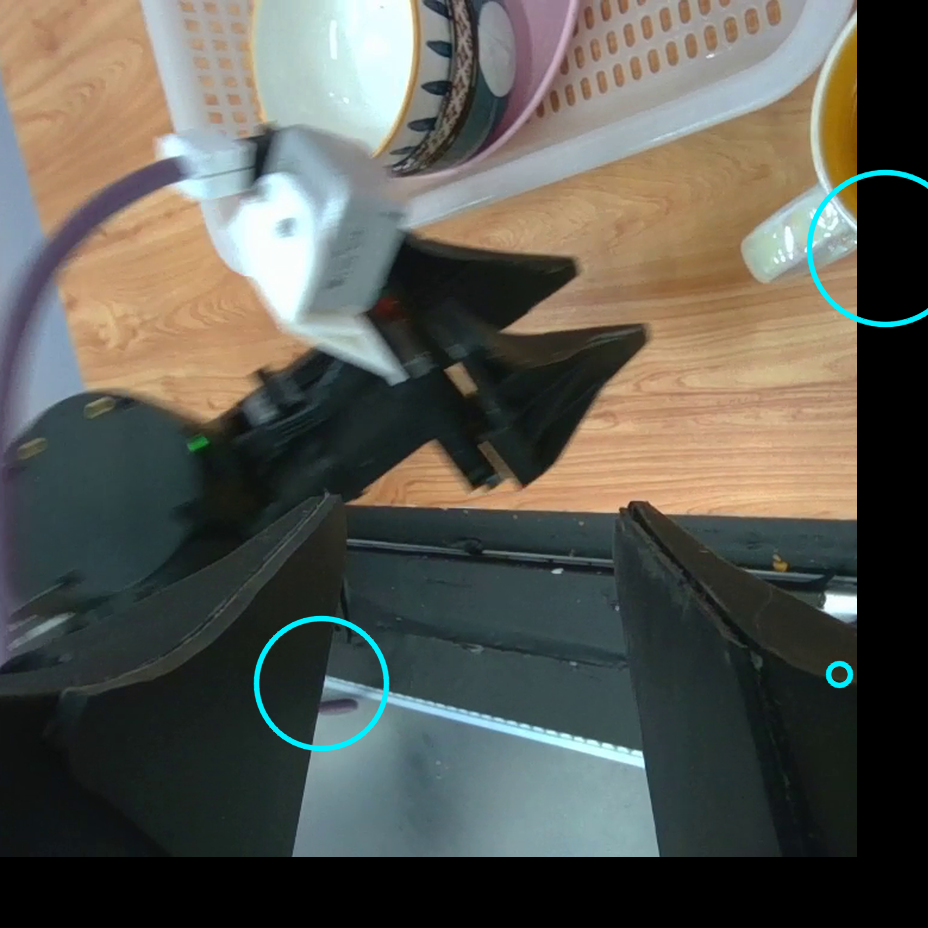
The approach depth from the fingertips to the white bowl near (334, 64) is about 28 centimetres.
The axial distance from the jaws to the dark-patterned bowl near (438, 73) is 25 centimetres.
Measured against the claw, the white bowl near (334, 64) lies left.
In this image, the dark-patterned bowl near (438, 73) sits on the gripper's left.
